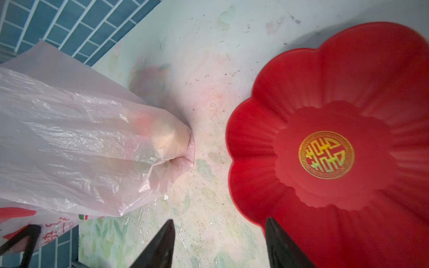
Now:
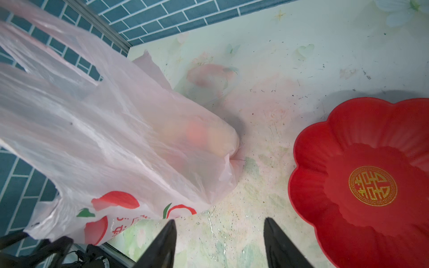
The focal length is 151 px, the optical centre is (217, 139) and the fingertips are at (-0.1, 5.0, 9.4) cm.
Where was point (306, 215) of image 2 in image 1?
[254, 213]
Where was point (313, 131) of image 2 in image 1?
[242, 112]
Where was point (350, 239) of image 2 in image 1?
[308, 227]
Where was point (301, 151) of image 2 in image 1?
[234, 140]
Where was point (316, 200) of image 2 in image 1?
[267, 190]
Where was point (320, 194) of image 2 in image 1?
[272, 181]
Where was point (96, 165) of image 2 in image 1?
out of view
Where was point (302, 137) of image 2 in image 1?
[232, 123]
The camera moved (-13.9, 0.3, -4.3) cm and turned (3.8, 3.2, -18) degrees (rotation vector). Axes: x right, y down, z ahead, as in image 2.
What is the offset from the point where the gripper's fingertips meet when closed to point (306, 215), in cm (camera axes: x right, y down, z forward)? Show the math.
Match in image 1: (254, 213)
Lens distortion: small
Without the rotation = (254, 213) rotated by (-3.8, -3.2, 18) degrees = (220, 232)
Parallax in x = 220 - 306 = -86 px
Pixels from centre = 220 - 217 = 3 px
Depth = (focal length * move right - pixels from centre * move ahead) / parallax = (151 * (-13.9) - 3 * (-4.3)) / (-86) = (-2098.9 - (-12.9)) / (-86) = -2086 / (-86) = 24.3 cm
Right of the camera: about 14.3 cm
Down from the camera: about 11.4 cm
From the fingertips = (right, down, depth) - fingertips = (14.3, 11.4, 24.3) - (-0.1, 5.0, 9.4) = (14.4, 6.4, 14.9) cm
If I closed now, would that point be between the fingertips? no
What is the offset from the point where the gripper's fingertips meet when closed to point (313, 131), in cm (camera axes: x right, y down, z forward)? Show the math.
Match in image 1: (242, 112)
Lens distortion: small
Without the rotation = (242, 112) rotated by (-3.8, -3.2, 18) degrees = (239, 130)
Parallax in x = 239 - 313 = -74 px
Pixels from centre = 239 - 217 = 22 px
Depth = (focal length * move right - pixels from centre * move ahead) / parallax = (151 * (-13.9) - 22 * (-4.3)) / (-74) = (-2098.9 - (-94.6)) / (-74) = -2004.3 / (-74) = 27.1 cm
Right of the camera: about 17.0 cm
Down from the camera: about -1.4 cm
From the fingertips = (right, down, depth) - fingertips = (17.0, -1.4, 27.1) - (-0.1, 5.0, 9.4) = (17.1, -6.4, 17.7) cm
If I closed now, would that point be between the fingertips? no
